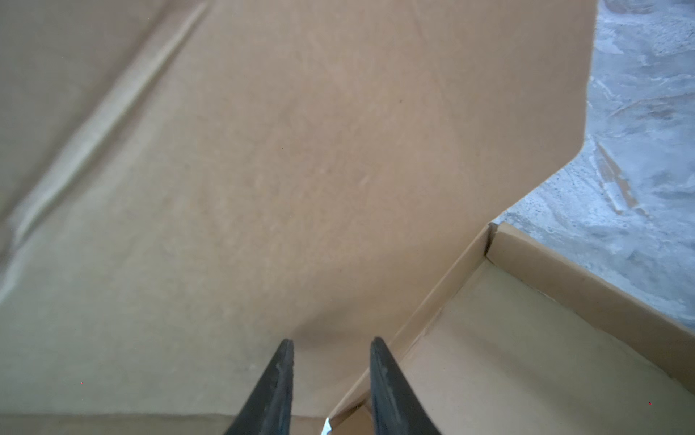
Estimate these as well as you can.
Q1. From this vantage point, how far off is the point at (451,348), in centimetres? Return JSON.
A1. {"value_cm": 16.9}

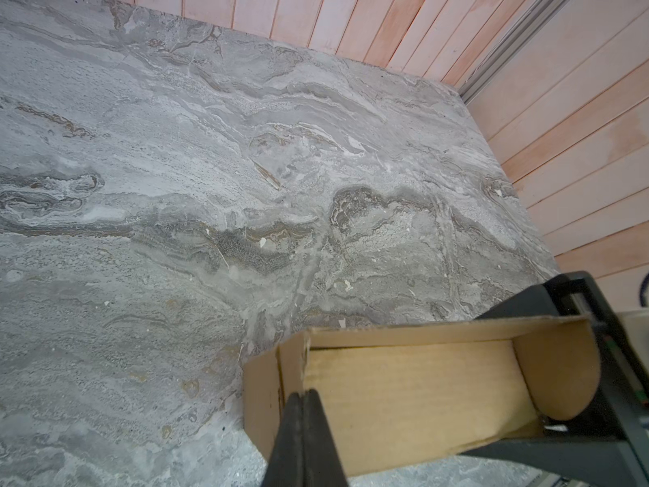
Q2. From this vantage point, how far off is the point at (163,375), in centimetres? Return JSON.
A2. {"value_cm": 22.3}

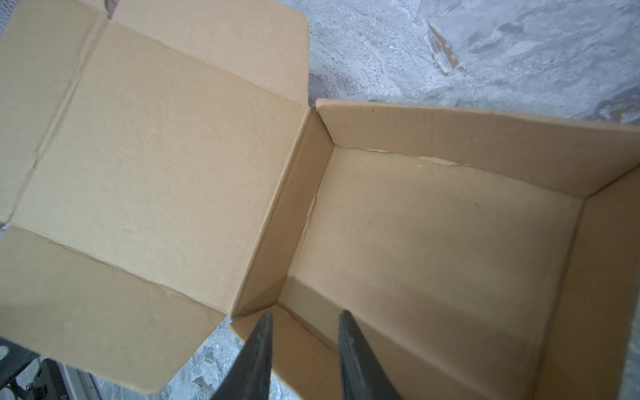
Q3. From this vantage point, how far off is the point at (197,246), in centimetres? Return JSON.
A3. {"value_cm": 13.9}

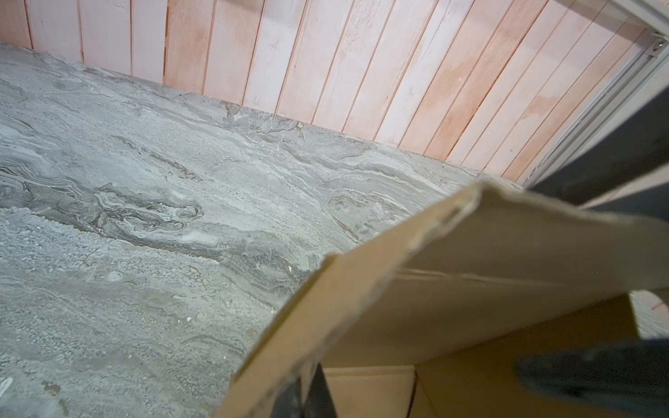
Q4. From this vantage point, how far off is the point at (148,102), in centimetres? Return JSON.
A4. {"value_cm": 43.4}

